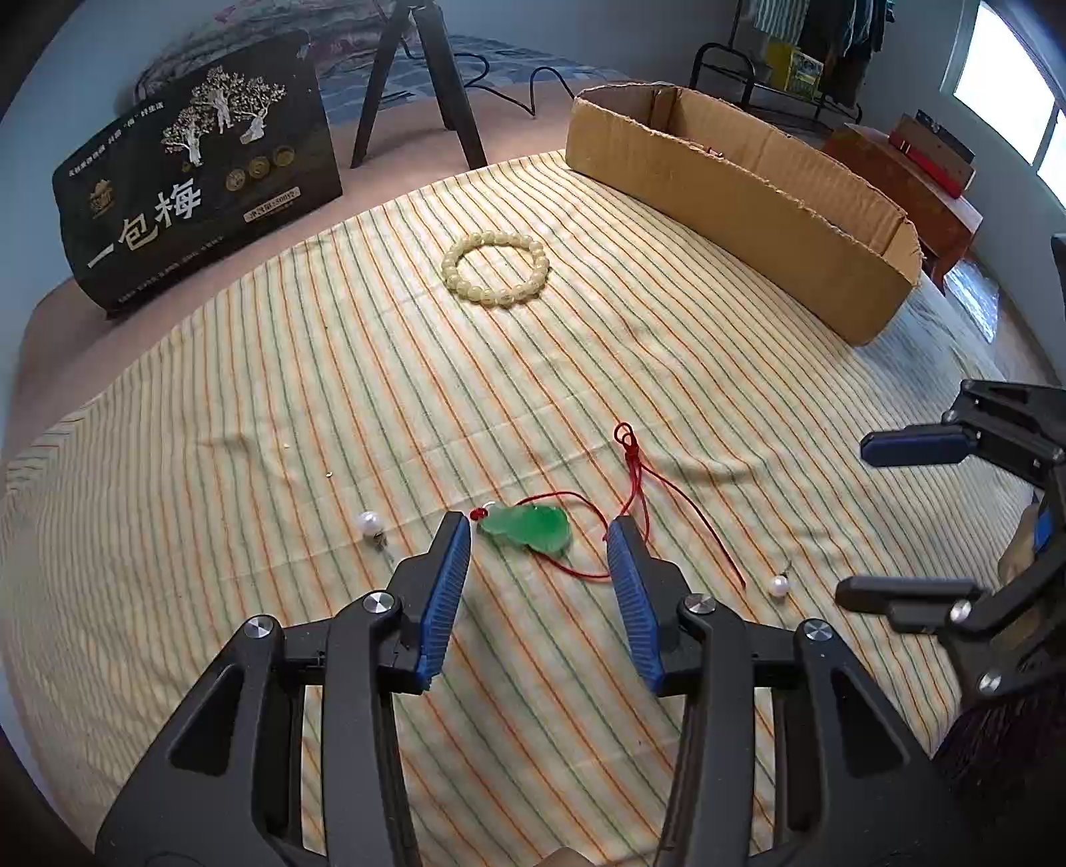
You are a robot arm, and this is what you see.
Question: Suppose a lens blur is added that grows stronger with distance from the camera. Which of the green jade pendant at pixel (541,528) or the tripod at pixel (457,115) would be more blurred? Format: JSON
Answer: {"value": "the tripod"}

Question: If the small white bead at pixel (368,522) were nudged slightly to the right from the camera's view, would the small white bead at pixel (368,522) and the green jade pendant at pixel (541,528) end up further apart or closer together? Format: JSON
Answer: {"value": "closer together"}

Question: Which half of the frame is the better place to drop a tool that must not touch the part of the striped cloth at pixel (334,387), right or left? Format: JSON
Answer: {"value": "right"}

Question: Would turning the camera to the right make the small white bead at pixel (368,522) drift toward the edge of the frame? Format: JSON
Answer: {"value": "yes"}

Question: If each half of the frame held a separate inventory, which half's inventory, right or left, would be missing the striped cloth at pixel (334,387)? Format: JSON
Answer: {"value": "right"}

